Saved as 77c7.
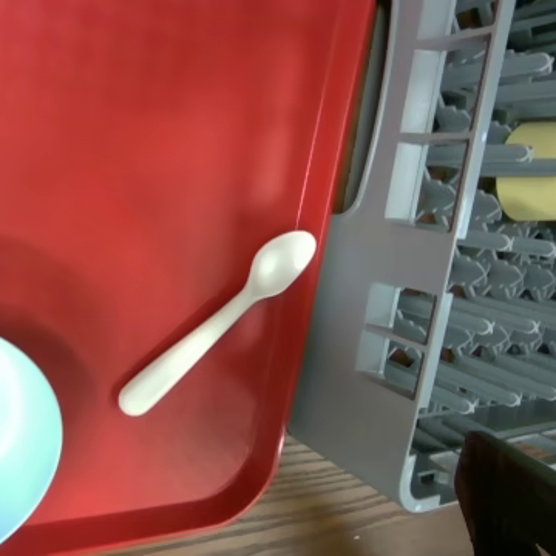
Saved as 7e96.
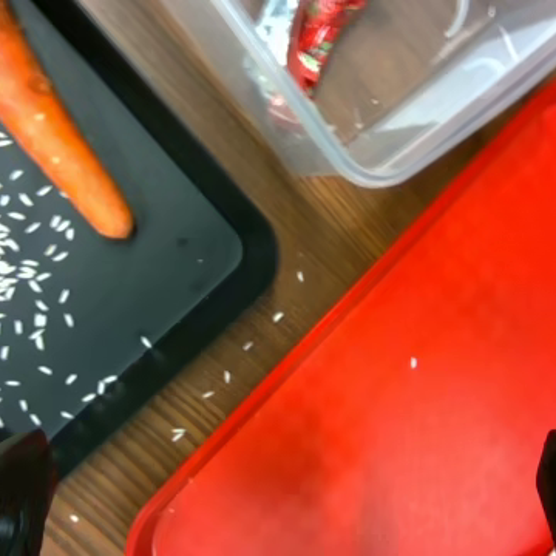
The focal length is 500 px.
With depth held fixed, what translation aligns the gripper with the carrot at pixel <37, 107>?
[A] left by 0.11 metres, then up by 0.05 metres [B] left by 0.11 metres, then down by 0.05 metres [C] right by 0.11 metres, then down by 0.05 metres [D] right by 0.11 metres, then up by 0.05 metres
[A]
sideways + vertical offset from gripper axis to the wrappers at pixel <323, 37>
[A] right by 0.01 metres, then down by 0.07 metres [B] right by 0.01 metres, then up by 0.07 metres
[B]
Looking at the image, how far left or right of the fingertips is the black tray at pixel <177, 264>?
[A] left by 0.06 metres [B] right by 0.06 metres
[A]
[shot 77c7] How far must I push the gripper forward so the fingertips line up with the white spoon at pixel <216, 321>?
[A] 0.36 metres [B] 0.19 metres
[B]
